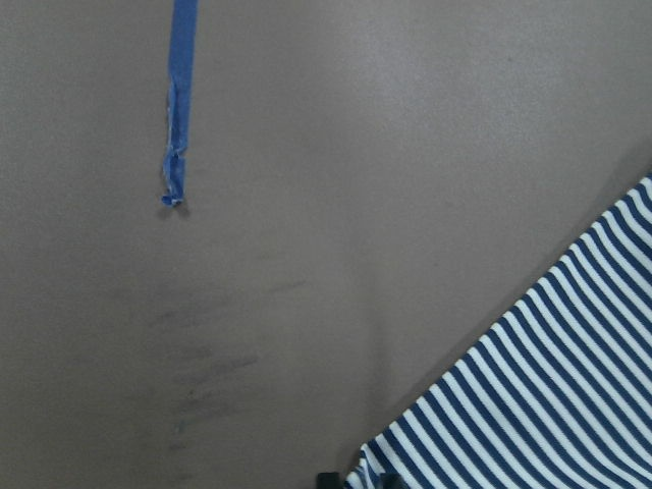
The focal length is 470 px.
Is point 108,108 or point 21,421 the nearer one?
point 21,421

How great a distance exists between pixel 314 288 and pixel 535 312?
0.269ft

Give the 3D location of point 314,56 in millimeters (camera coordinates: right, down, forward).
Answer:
(-5, -79, 196)

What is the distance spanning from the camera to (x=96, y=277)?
0.17 m

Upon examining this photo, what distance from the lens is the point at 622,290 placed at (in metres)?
0.18

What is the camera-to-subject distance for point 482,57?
199 mm

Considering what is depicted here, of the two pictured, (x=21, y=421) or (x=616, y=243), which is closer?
(x=21, y=421)

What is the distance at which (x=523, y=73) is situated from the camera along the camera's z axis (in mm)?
199

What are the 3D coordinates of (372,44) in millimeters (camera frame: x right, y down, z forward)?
(19, -85, 198)

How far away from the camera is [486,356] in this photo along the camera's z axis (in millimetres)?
170

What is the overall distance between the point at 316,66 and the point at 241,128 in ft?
0.13

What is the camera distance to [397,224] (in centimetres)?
18.1

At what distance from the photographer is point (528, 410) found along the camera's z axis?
167 mm

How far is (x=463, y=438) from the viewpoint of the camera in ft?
0.54

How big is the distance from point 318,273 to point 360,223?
0.082 feet

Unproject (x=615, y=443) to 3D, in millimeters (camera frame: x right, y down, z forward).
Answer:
(101, 69, 165)

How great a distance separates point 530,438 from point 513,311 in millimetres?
44

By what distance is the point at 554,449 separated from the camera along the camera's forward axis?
0.16 meters

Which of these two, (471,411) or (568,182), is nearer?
(471,411)

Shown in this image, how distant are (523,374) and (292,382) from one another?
8.2 centimetres

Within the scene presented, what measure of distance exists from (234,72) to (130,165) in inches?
2.19
